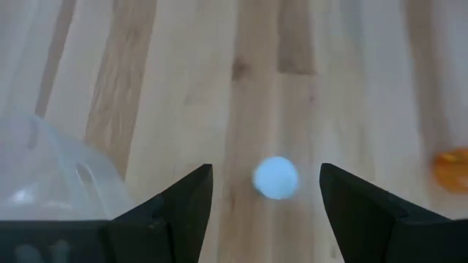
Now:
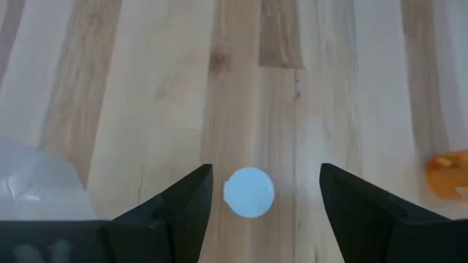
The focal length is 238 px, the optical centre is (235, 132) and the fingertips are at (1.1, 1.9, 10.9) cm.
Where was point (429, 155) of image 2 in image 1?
[435, 152]
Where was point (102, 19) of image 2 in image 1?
[138, 31]
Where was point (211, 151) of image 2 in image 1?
[235, 150]
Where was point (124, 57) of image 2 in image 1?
[157, 65]
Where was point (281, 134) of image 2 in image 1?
[298, 134]
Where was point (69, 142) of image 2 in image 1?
[109, 143]
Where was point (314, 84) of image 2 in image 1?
[326, 88]
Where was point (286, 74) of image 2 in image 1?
[301, 79]
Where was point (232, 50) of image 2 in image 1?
[252, 60]
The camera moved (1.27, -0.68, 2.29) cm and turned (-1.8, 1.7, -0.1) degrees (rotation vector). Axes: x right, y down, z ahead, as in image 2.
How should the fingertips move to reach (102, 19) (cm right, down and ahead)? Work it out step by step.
Match in image 1: (138, 31)
Lens distortion: small
Corrected for the turn = (138, 31) rotated by (1.8, -1.7, 0.1) degrees = (128, 21)
Disparity in x = 128 - 102 = 26 px
Pixels from centre = 128 - 235 = -107 px
Depth = (focal length · move right - pixels from centre · move ahead) / disparity = (238 · 1.27 - (-107) · 2.29) / 26 = (302.26 - (-245.03)) / 26 = 547.29 / 26 = 21.0 cm
Right of the camera ≈ -11.9 cm
Down from the camera ≈ -10.1 cm
Offset = (right, down, depth) - fingertips = (-11.9, -10.1, 21.0) - (1.1, 1.9, 10.9) = (-13.0, -12.0, 10.1) cm
Between the fingers? no
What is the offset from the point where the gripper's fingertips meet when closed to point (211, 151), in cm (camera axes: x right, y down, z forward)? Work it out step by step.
Match in image 1: (235, 150)
Lens distortion: small
Corrected for the turn = (235, 150) rotated by (1.8, -1.7, 0.1) degrees = (228, 142)
Disparity in x = 228 - 211 = 17 px
Pixels from centre = 228 - 235 = -7 px
Depth = (focal length · move right - pixels from centre · move ahead) / disparity = (238 · 1.27 - (-7) · 2.29) / 17 = (302.26 - (-16.03)) / 17 = 318.29 / 17 = 18.7 cm
Right of the camera = (x - centre x) · depth / focal length = (211 - 235) · 18.7 / 238 = -1.9 cm
Down from the camera = (y - centre y) · depth / focal length = (151 - 132) · 18.7 / 238 = 1.5 cm
Offset = (right, down, depth) - fingertips = (-1.9, 1.5, 18.7) - (1.1, 1.9, 10.9) = (-3.0, -0.4, 7.8) cm
Between the fingers? no
